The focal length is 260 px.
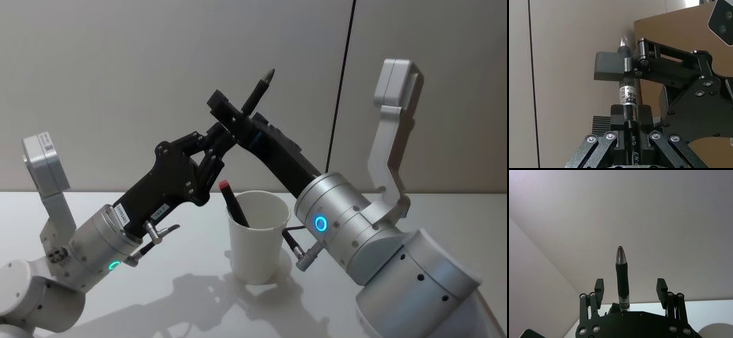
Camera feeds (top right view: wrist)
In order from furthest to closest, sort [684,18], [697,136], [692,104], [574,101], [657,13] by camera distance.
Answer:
[657,13] > [684,18] > [574,101] > [697,136] > [692,104]

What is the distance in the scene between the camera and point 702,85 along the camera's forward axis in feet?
0.522

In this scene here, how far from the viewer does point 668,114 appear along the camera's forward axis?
0.600 ft

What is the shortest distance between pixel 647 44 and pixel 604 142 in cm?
6.2

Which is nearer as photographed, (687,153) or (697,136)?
(687,153)

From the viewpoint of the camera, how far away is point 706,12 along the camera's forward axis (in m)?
0.723

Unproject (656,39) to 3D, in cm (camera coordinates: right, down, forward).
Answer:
(10.6, -13.5, 78.6)

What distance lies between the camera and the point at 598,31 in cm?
66.9

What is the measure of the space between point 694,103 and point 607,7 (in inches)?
23.80

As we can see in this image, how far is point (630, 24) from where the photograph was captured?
2.837 ft

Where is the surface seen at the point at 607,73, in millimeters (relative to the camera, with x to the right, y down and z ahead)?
(-8, -7, 162)

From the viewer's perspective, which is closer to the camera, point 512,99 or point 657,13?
point 512,99

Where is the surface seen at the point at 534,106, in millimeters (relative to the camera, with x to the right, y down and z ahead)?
(-149, 38, 457)

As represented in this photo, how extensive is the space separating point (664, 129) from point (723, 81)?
0.181 feet

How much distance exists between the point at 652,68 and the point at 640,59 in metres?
0.010

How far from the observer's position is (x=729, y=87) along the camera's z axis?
18.0 centimetres

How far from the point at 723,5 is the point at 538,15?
0.337m

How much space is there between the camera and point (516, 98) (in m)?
0.418

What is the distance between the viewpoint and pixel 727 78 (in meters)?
0.184

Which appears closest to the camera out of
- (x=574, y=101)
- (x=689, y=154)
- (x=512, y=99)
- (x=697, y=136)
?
(x=689, y=154)

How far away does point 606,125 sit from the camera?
0.549 ft

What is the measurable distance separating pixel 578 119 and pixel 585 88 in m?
0.071

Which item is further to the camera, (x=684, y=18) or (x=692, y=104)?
(x=684, y=18)
